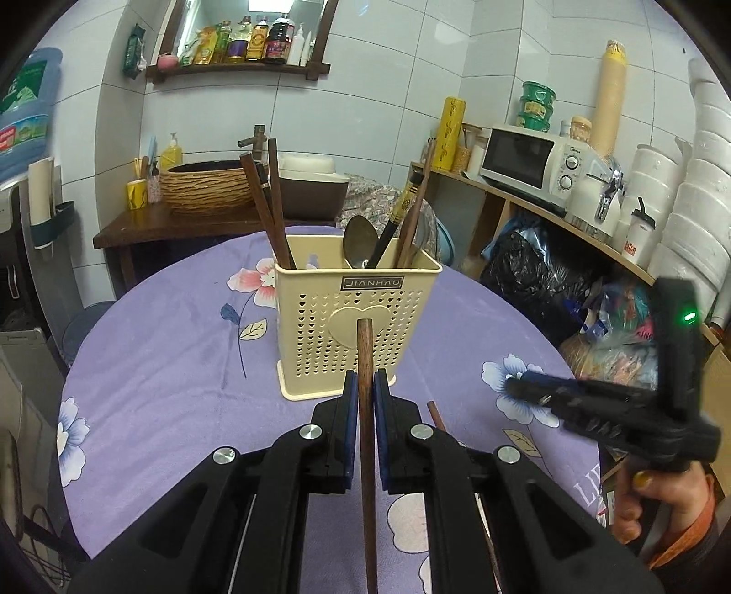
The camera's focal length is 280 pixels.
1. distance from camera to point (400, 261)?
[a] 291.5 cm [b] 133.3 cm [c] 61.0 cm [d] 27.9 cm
d
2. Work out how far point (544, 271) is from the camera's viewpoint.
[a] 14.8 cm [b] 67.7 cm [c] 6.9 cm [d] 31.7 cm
b
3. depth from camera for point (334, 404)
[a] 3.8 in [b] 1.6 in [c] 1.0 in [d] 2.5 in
a
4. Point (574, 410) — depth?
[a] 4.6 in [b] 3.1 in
a
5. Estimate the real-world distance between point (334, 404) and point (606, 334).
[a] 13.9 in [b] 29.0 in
b
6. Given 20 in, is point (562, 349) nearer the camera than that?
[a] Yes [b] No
b
